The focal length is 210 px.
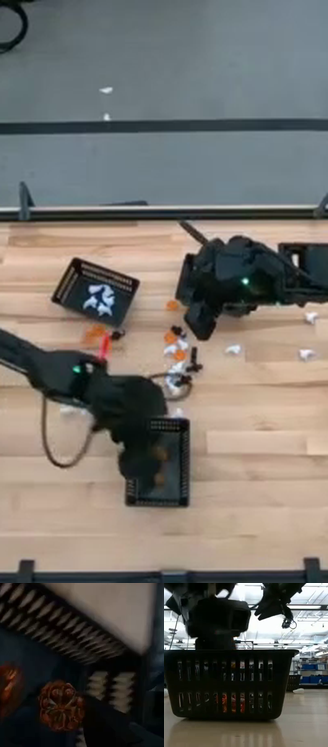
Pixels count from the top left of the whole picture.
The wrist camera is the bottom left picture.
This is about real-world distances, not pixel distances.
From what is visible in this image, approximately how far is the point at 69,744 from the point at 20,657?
89 millimetres

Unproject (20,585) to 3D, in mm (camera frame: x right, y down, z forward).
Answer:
(-34, -43, 109)

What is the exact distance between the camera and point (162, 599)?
14.01 inches

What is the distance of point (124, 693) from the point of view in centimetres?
17.8

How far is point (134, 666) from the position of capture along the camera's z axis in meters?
0.179

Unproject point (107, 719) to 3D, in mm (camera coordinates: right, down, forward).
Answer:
(9, 21, 79)

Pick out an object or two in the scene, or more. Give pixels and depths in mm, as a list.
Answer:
- small round orange trinket (60,705): 98 mm

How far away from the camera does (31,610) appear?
5.07 inches

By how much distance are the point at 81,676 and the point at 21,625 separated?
0.263ft

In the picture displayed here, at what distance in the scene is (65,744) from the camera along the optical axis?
0.178m

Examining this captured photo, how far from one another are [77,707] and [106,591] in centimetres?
18.8

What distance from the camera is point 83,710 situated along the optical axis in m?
0.104

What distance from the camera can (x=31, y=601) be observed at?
0.121 metres

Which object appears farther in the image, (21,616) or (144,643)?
(144,643)

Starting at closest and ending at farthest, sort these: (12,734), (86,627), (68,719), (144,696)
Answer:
(12,734), (68,719), (86,627), (144,696)

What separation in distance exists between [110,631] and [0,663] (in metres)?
0.084

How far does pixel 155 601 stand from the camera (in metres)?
0.344

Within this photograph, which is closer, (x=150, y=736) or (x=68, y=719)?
(x=150, y=736)
